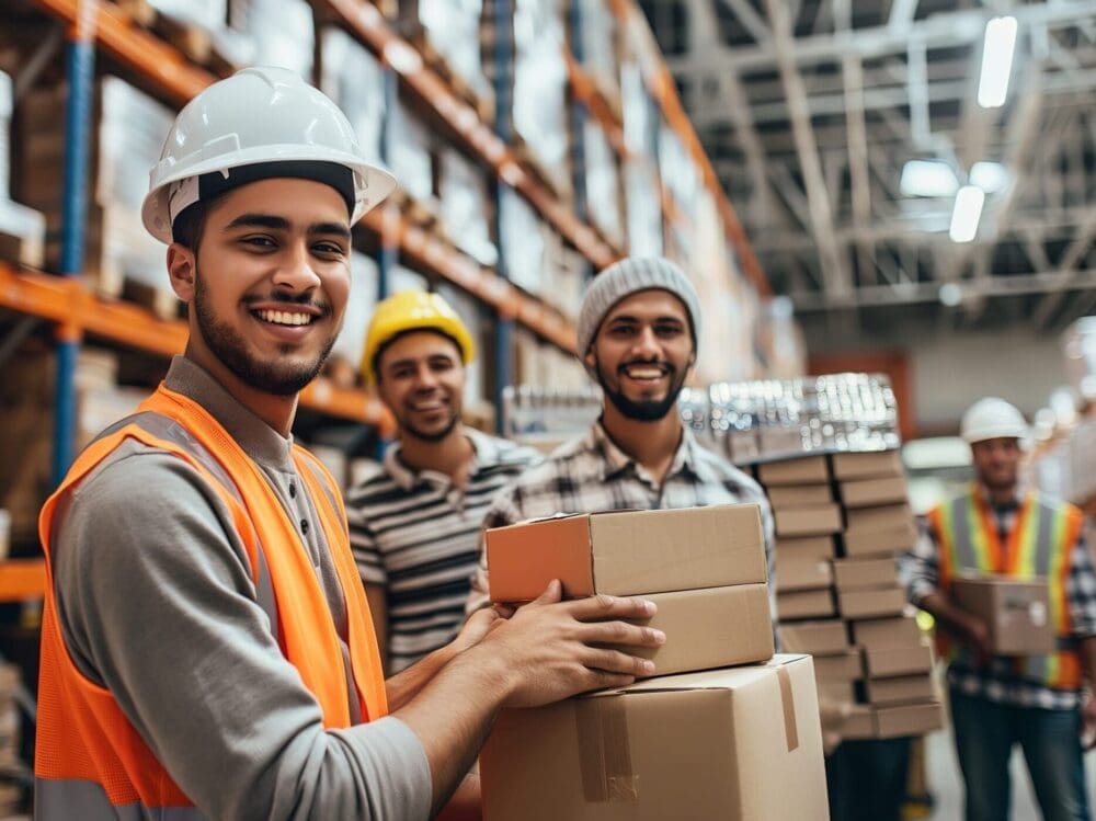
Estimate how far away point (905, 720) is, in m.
3.943
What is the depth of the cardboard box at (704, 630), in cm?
169.3
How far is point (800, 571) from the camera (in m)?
3.898
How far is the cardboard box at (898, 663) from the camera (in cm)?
392.8
